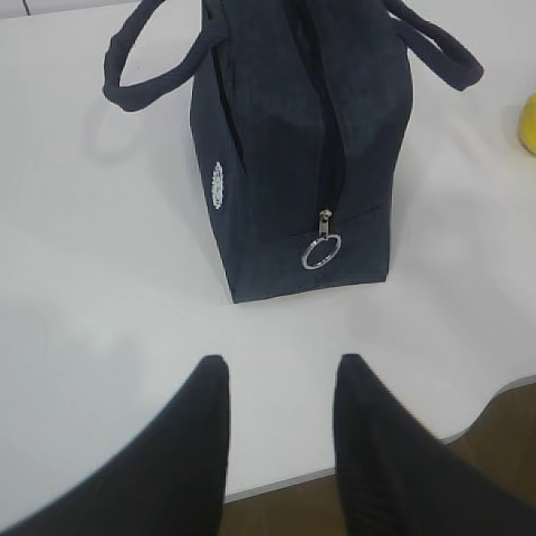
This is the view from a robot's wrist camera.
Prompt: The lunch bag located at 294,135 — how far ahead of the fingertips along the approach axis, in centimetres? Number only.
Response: 20.2

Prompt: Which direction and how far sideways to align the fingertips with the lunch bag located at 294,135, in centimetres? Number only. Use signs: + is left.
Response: -0.8

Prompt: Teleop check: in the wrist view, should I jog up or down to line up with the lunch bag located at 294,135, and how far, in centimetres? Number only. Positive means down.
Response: -2.7

